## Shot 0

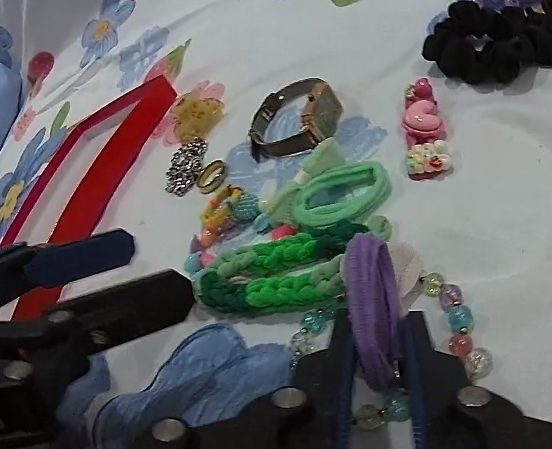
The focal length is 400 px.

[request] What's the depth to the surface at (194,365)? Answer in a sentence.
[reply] Its depth is about 159 mm.
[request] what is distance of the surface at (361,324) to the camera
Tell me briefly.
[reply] 114 mm from the camera.
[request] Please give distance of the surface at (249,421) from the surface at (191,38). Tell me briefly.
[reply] About 449 mm.
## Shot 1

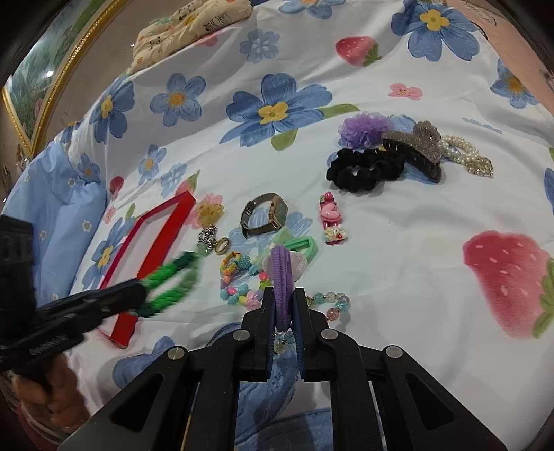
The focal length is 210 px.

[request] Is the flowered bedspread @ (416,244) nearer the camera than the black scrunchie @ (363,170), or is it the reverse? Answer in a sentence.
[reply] The flowered bedspread is closest.
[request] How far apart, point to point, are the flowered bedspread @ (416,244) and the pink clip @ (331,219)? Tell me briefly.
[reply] Straight line: 83 mm.
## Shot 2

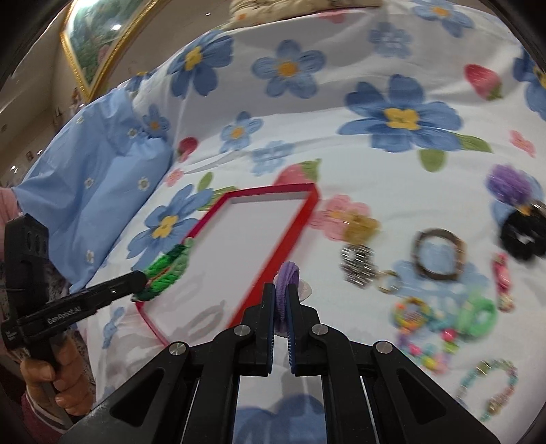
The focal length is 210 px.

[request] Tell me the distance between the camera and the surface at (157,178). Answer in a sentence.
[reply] The surface at (157,178) sits about 658 mm away.
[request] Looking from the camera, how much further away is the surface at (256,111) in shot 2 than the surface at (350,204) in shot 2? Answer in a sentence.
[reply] Depth difference is 230 mm.
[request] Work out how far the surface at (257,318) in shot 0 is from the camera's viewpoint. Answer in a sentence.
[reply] It's about 161 mm away.
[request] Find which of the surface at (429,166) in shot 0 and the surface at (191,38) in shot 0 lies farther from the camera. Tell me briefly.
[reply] The surface at (191,38) in shot 0, by depth.
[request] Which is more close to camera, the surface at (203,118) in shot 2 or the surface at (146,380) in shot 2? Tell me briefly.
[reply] Going with the surface at (146,380) in shot 2.
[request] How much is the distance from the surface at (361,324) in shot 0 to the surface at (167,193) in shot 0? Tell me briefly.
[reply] About 192 mm apart.
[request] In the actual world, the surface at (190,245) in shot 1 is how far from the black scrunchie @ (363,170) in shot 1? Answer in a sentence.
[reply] I get 244 mm.
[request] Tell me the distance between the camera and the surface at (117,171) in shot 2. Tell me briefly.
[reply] Around 602 mm.
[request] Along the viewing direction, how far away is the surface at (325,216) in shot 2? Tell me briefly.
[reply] Maybe 281 mm.
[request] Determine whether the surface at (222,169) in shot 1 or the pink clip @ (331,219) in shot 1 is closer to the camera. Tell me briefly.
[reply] Should be the pink clip @ (331,219) in shot 1.
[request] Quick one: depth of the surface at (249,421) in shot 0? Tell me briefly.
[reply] Around 74 mm.
